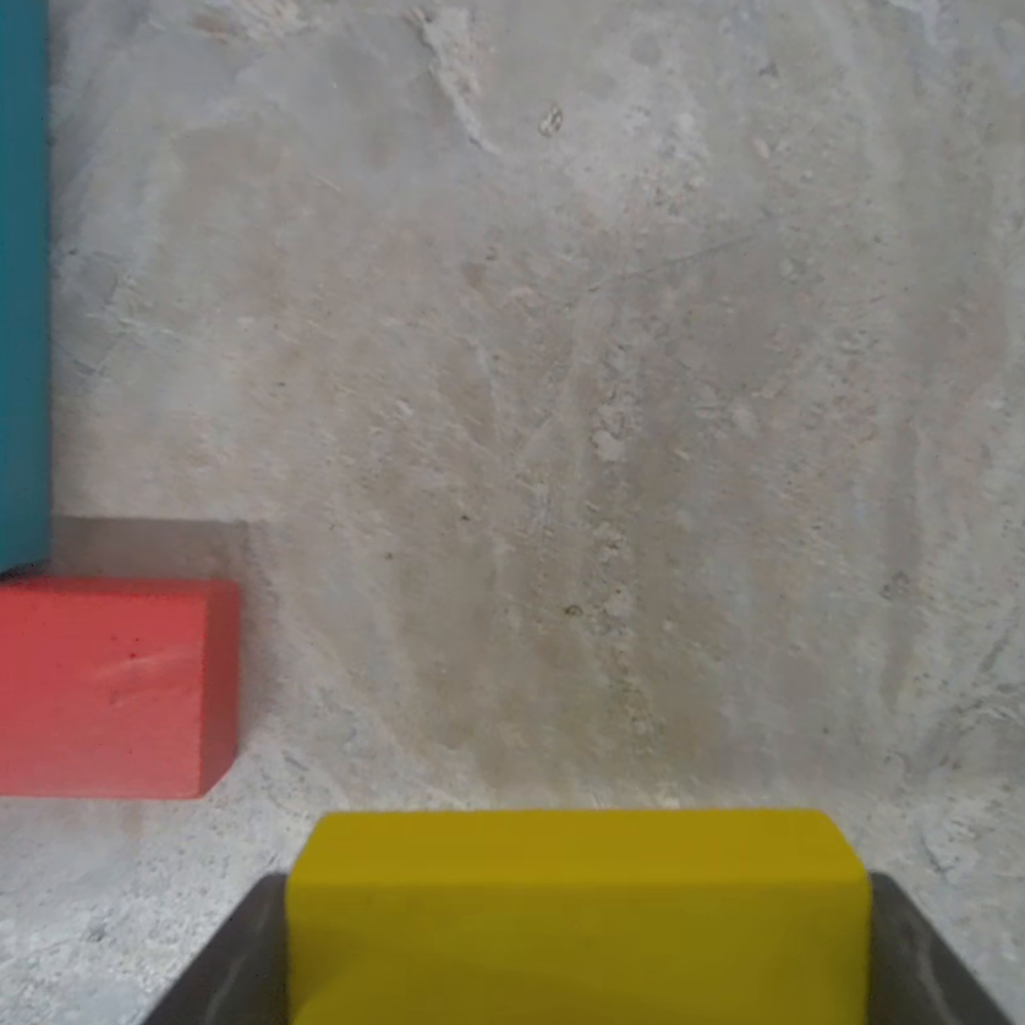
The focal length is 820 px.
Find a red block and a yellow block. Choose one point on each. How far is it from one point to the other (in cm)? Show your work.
Red block: at (26, 684), depth ≈ 12.6 cm
Yellow block: at (541, 969), depth ≈ 7.8 cm
Gap in the image plane ≈ 8.1 cm
Depth gap = 12.6 - 7.8 = 4.8 cm
Distance = sqrt(gap in the image plane^2 + depth gap^2) = sqrt(8.1^2 + 4.8^2) = 9.4 cm
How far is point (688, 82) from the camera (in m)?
0.144
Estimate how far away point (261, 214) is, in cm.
14.2
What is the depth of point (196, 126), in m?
0.142
